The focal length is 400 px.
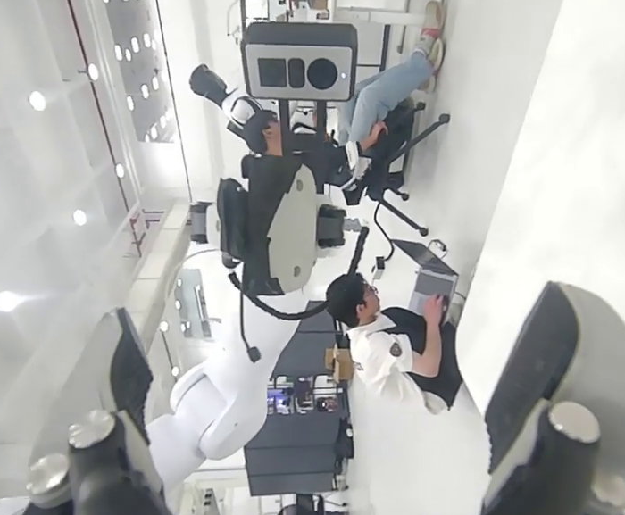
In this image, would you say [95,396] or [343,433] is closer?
[95,396]

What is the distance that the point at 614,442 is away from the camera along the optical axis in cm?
6.9

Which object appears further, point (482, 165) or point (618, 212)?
point (482, 165)

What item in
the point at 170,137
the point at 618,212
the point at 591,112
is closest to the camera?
the point at 618,212

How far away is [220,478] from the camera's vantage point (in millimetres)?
5369

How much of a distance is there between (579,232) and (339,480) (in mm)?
5394

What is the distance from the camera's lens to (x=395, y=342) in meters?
1.643

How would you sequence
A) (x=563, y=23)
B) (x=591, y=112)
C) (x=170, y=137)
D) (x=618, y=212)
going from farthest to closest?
1. (x=170, y=137)
2. (x=563, y=23)
3. (x=591, y=112)
4. (x=618, y=212)

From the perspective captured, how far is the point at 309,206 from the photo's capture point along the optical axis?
0.196 m

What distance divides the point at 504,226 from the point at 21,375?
17.901 feet

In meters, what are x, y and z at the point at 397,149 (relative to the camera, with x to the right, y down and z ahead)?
(0.541, -0.666, 2.528)

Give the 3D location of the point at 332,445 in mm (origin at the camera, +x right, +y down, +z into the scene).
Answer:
(257, 2336, 4747)

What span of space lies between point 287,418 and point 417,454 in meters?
2.397

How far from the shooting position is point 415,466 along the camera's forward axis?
261.3cm

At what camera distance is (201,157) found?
634.2cm

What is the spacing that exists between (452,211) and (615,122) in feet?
6.352

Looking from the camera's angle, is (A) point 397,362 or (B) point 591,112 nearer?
(B) point 591,112

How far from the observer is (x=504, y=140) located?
1.658 m

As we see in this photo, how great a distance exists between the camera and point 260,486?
16.065ft

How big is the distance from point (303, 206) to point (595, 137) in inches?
10.56

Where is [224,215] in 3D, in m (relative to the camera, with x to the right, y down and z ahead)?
(-0.037, -0.017, 0.170)

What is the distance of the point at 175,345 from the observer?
6.037m

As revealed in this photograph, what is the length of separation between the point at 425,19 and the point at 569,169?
2412 mm
